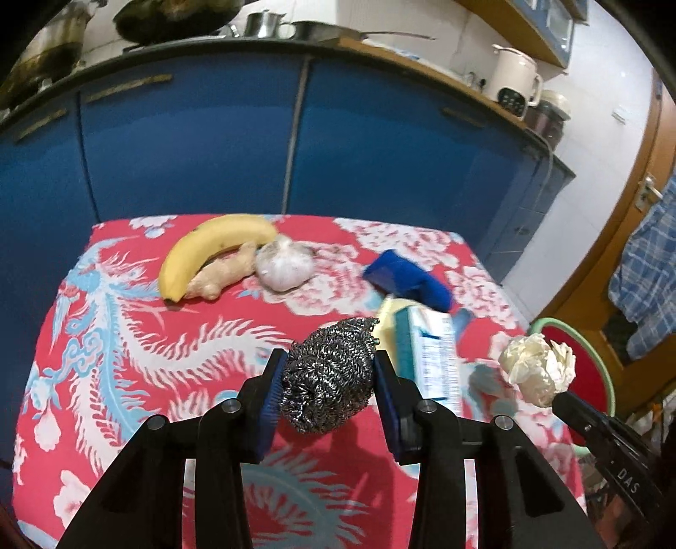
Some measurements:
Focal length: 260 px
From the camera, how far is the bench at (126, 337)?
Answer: About 17.1 cm
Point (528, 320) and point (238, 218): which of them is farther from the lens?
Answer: Point (528, 320)
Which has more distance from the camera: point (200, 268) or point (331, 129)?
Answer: Point (331, 129)
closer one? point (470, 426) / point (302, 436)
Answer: Point (470, 426)
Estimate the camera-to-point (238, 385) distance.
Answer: About 17.2 cm
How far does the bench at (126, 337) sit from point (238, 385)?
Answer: About 11.3 cm
